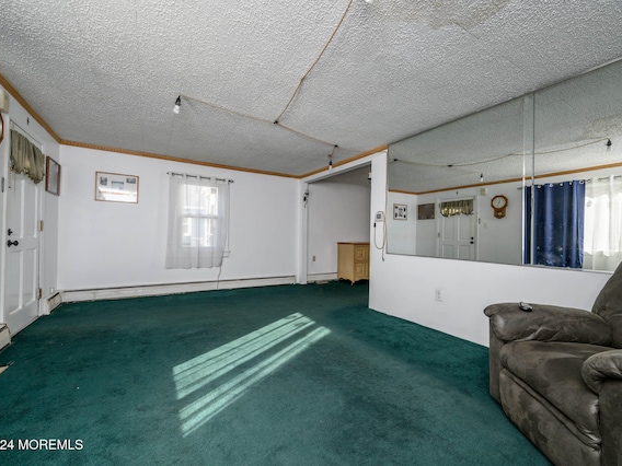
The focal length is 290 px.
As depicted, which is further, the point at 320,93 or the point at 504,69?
the point at 320,93

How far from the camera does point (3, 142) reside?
2.72m

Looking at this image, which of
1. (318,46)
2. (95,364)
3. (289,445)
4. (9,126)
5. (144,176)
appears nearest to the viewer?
(289,445)

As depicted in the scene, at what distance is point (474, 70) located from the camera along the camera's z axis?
2128mm

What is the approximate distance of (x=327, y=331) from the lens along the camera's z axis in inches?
123

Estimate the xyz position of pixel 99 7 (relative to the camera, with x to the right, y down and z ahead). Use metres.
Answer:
(-1.20, -1.29, 1.70)

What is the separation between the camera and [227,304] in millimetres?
4326

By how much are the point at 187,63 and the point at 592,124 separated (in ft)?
10.6

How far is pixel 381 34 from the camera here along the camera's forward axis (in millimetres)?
1784

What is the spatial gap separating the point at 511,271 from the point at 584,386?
5.14 ft

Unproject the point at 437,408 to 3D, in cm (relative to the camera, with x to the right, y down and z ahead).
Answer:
(77, 107, 171)

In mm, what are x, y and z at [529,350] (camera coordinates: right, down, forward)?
(1173, 631, 1489)

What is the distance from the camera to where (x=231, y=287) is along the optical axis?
5523 mm

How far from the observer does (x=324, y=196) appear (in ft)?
21.5

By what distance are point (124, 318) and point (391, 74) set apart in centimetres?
390

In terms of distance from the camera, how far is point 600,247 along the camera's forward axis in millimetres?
2097

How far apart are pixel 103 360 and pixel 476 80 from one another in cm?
377

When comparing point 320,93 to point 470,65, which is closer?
point 470,65

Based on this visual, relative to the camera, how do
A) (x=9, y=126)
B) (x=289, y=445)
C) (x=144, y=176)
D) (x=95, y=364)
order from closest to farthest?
(x=289, y=445), (x=95, y=364), (x=9, y=126), (x=144, y=176)

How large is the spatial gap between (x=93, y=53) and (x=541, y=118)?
11.9ft

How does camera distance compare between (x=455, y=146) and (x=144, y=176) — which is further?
(x=144, y=176)

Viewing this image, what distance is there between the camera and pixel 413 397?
6.02 ft

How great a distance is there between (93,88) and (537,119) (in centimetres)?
398
